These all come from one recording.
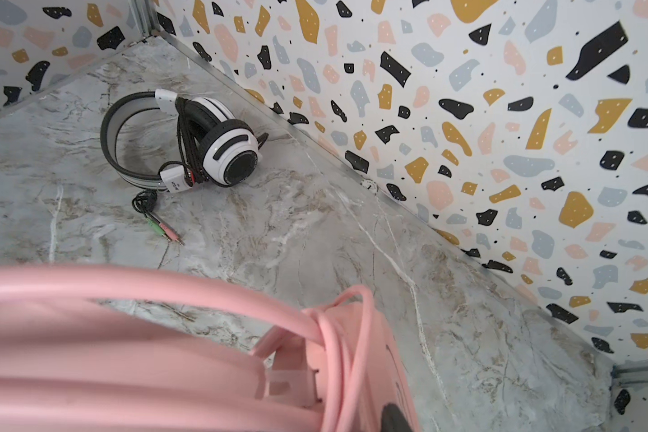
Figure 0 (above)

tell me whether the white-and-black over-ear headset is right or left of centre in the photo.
left
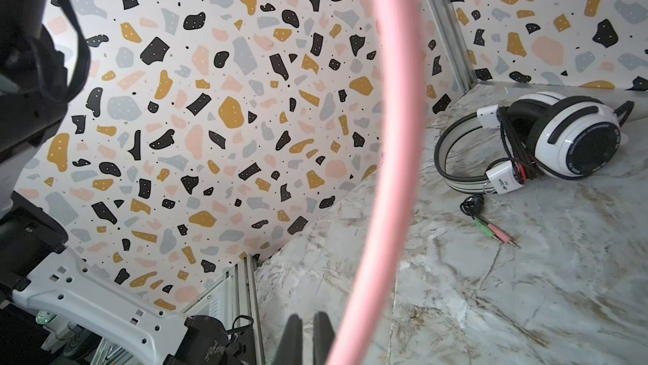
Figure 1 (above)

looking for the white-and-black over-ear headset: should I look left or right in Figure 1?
right
